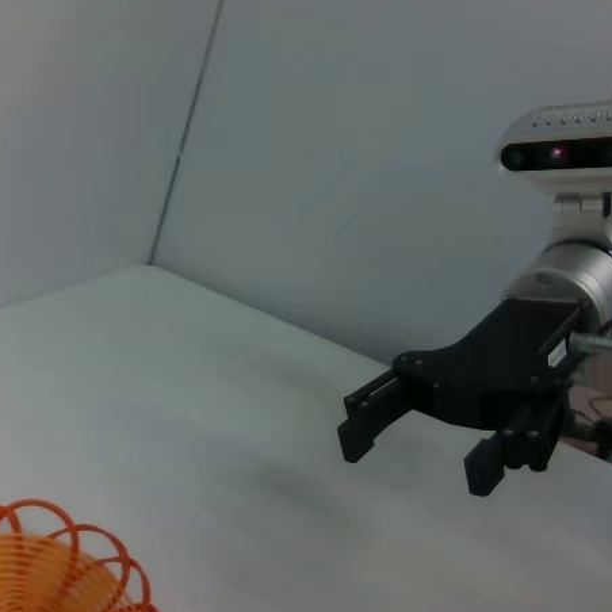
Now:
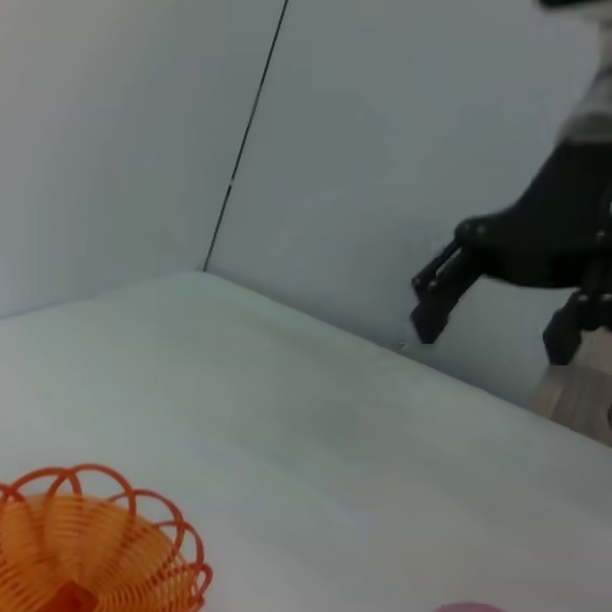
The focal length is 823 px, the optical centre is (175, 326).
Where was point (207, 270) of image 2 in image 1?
[154, 262]
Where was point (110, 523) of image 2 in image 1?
[52, 561]
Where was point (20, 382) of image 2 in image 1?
out of view
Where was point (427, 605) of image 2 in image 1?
out of view
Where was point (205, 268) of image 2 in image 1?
[151, 260]
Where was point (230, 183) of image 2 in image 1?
[175, 175]
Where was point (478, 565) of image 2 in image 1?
[426, 575]
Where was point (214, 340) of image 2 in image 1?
[161, 342]
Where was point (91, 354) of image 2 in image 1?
[33, 363]
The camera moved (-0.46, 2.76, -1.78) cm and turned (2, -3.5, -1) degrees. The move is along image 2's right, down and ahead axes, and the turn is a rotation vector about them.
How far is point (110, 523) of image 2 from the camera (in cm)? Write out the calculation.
Same point in image 1: (52, 561)
Lens distortion: small
Corrected for the turn = (52, 561) rotated by (-2, 3.5, 1) degrees = (98, 589)
Parallax in y = 589 - 523 = 66 px
Pixels from centre = 589 - 326 = 263 px
Depth = (focal length · move down - pixels from centre · move ahead) / parallax = (823 · 2.76 - 263 · (-1.78)) / 66 = (2271.48 - (-468.14)) / 66 = 2739.62 / 66 = 41.5 cm
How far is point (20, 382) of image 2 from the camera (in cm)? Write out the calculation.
Same point in image 1: out of view, so can't triangulate
Depth ≈ 58.3 cm
